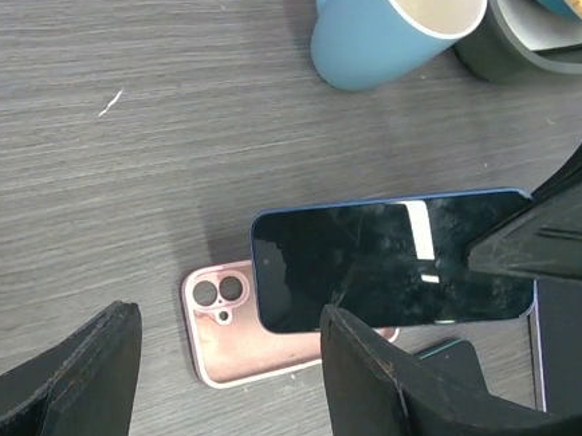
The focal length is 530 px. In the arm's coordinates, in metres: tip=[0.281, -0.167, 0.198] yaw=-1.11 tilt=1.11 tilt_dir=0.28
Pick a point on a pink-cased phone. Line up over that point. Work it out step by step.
Pink-cased phone: at (235, 352)
Going straight down, the gripper lands at: (129, 341)
Error right in the picture ~ 0.068 m
Error up in the picture ~ -0.006 m
Picture right, in the arm's axes = (cos(yaw), sin(yaw)) = (cos(-1.11), sin(-1.11)) = (0.445, -0.896)
Picture up, in the arm's axes = (-sin(yaw), cos(yaw)) = (0.896, 0.445)
Move = error right * picture right + error up * picture up = 0.068 * (0.445, -0.896) + (-0.006) * (0.896, 0.445) = (0.025, -0.064) m
Target = tip + move = (0.281, -0.167) + (0.025, -0.064) = (0.306, -0.231) m
Length of the move = sqrt(0.025**2 + (-0.064)**2) = 0.069 m
Lined up already (within 0.02 m)? 0.069 >= 0.02, so no
